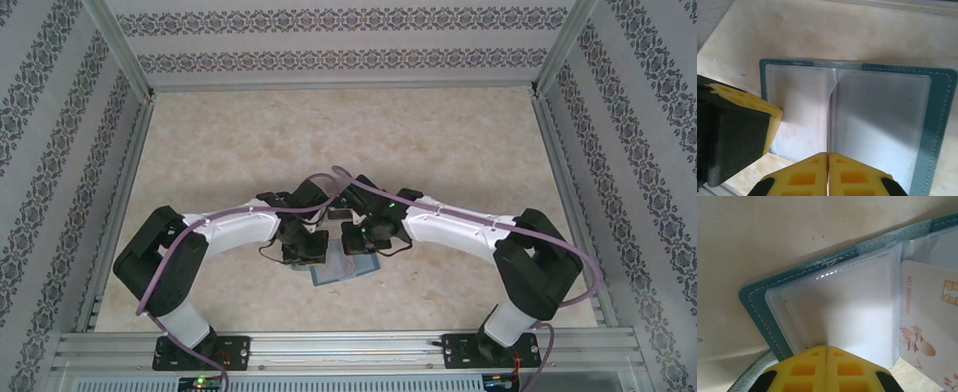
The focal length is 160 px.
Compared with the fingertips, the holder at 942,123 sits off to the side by 8.1 centimeters right.
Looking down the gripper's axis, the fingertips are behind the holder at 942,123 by 2.6 centimeters.
